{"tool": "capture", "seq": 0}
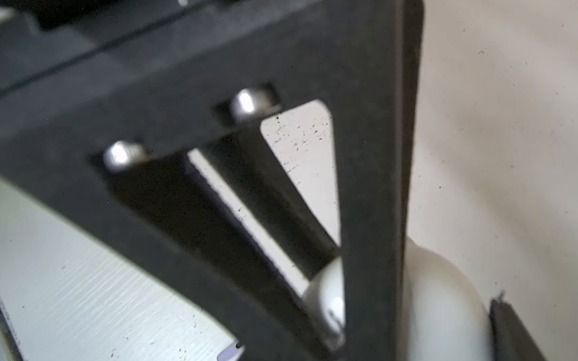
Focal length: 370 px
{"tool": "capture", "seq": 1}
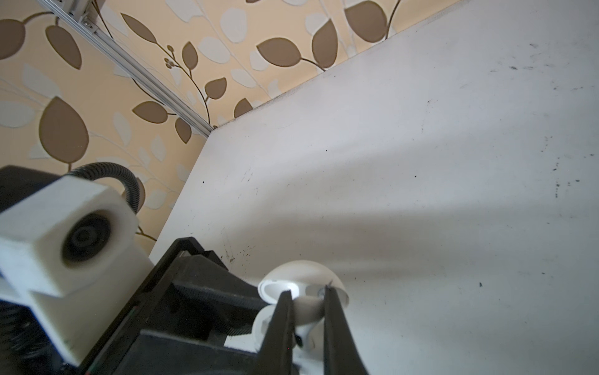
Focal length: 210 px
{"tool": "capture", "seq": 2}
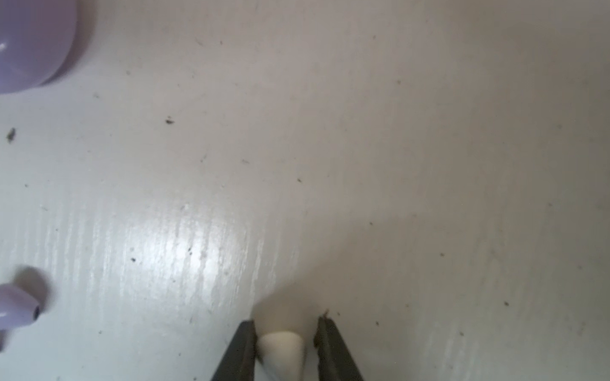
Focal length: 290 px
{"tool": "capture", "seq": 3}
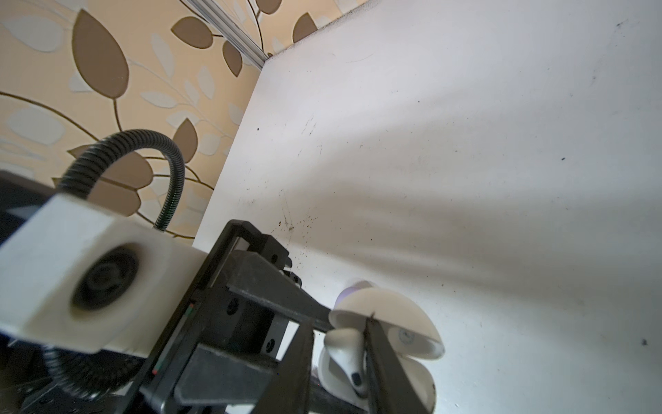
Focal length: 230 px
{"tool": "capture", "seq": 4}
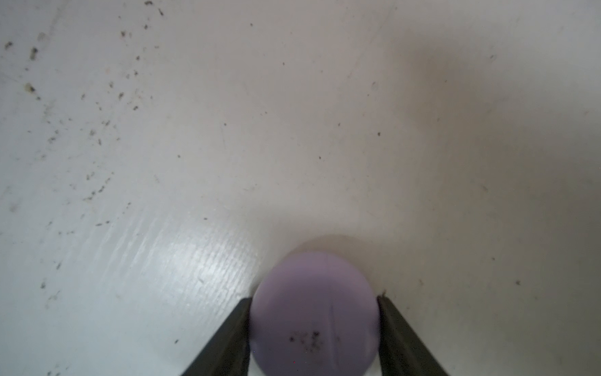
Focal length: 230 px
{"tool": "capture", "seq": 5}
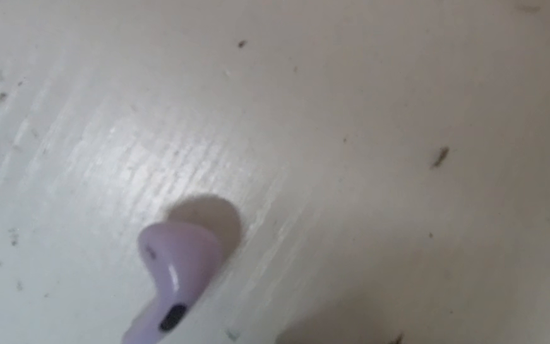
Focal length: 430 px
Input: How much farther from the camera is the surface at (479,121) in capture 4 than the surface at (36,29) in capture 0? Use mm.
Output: 40 mm.
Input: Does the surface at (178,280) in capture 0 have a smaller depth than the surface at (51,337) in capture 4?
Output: Yes.
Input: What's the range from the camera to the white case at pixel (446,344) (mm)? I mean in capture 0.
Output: 80 mm.
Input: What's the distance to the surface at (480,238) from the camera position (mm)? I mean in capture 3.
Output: 208 mm.
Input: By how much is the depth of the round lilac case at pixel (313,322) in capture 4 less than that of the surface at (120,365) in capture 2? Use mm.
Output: 21 mm.
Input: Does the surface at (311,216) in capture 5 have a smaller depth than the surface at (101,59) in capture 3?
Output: Yes.
